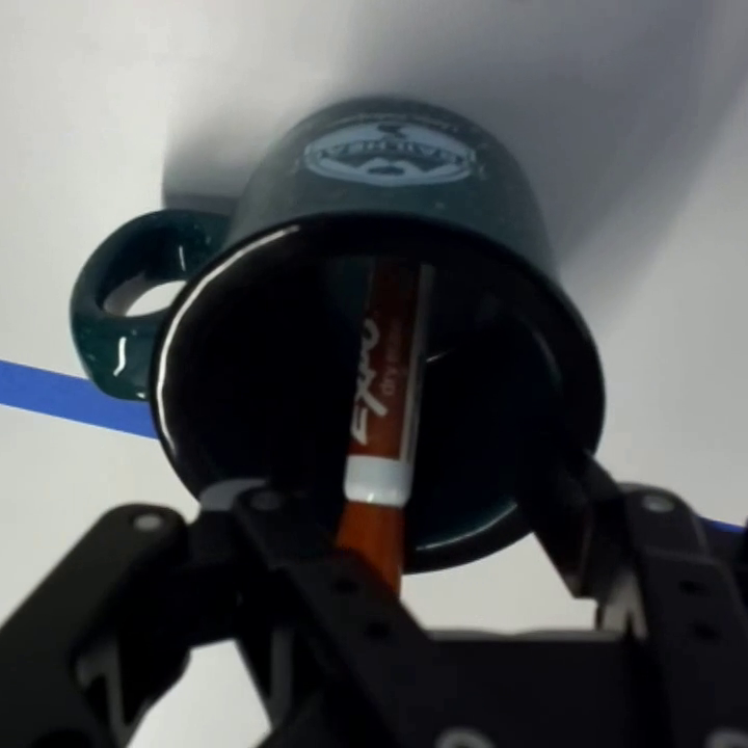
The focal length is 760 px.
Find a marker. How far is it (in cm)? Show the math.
Position in the image: (386, 388)
Edges: (351, 422), (417, 429)
Size in pixels = √((417 − 351)² + (429 − 422)²) = 66 px
True size ≈ 1.6 cm
Depth = focal length × true size ÷ size in pixels = 760 × 1.6 ÷ 66 = 18.4 cm
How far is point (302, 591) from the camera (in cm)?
9.4
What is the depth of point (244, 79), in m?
0.22
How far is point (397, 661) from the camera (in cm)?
8.1
